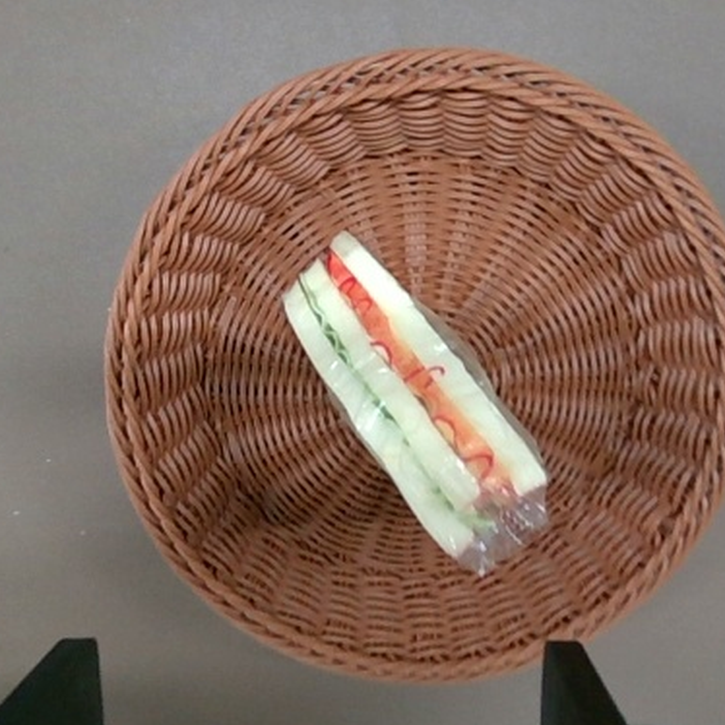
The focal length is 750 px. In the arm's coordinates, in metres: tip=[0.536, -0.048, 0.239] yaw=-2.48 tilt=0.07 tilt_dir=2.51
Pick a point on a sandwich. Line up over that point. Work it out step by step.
Sandwich: pixel (417, 392)
Spot straight below the gripper: (347, 414)
Error right in the image ≈ 0.029 m
Error up in the image ≈ 0.028 m
Image right, in the arm's axes = (cos(yaw), sin(yaw)) = (cos(-2.48), sin(-2.48)) = (-0.789, -0.614)
Image up, in the arm's axes = (-sin(yaw), cos(yaw)) = (0.614, -0.789)
Move = error right · image right + error up · image up = 0.029 · (-0.789, -0.614) + 0.028 · (0.614, -0.789) = (-0.006, -0.040) m
New position = tip + move = (0.536, -0.048) + (-0.006, -0.040) = (0.530, -0.088) m
Distance to move = √((-0.006)² + (-0.040)²) = 0.040 m
Lined up before moving (within 0.02 m)? 0.040 ≥ 0.02, so no
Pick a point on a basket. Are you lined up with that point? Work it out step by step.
Basket: pixel (225, 227)
Spot straight below the gripper: (347, 414)
Error right in the image ≈ -0.052 m
Error up in the image ≈ 0.093 m
Image right, in the arm's axes = (cos(yaw), sin(yaw)) = (cos(-2.48), sin(-2.48)) = (-0.789, -0.614)
Image up, in the arm's axes = (-sin(yaw), cos(yaw)) = (0.614, -0.789)
Move = error right · image right + error up · image up = -0.052 · (-0.789, -0.614) + 0.093 · (0.614, -0.789) = (0.098, -0.041) m
New position = tip + move = (0.536, -0.048) + (0.098, -0.041) = (0.634, -0.089) m
Distance to move = √(0.098² + (-0.041)²) = 0.106 m
Lined up (within 0.02 m)? 0.106 ≥ 0.02, so no
